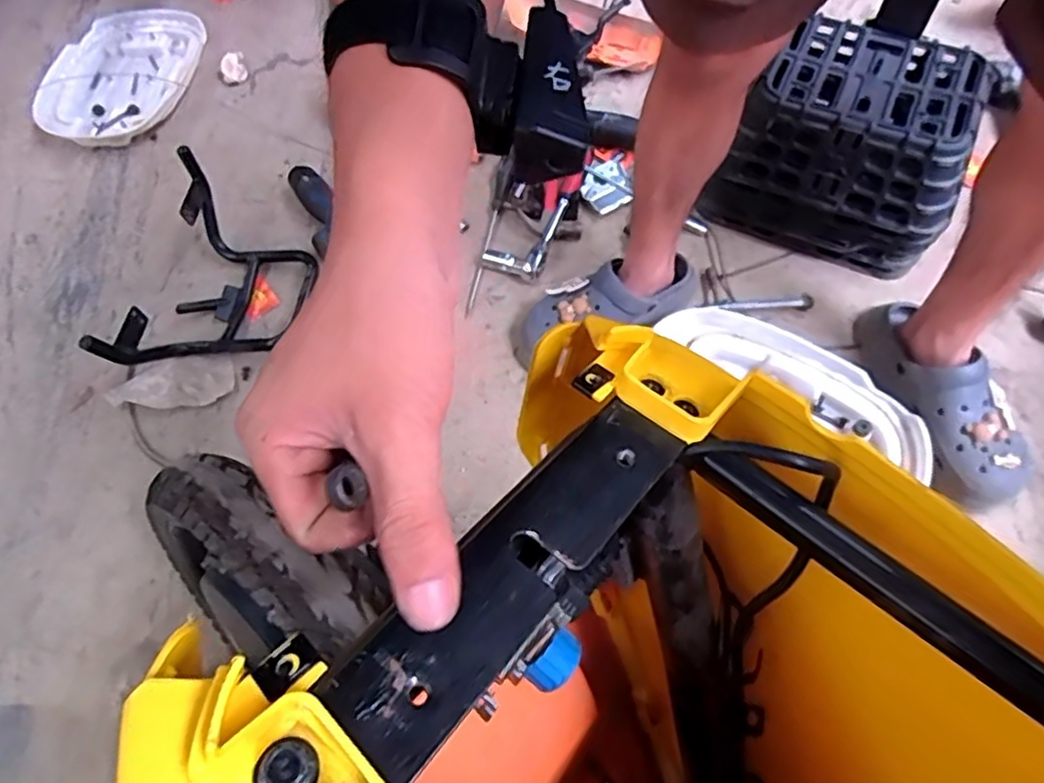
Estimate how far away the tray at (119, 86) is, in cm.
123.0
